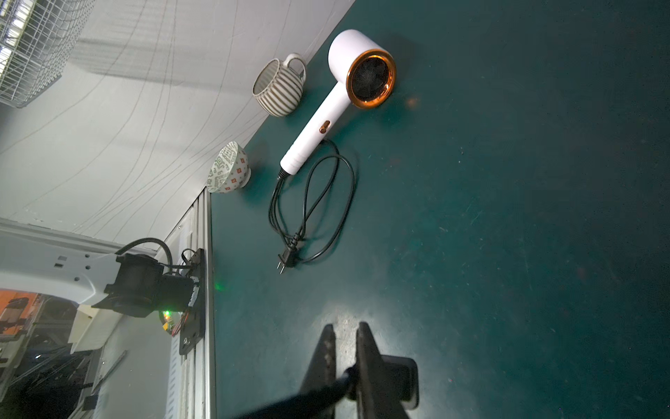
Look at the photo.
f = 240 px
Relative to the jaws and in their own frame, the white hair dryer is 0.02 metres to the right, 0.10 metres up and 0.32 metres forward.
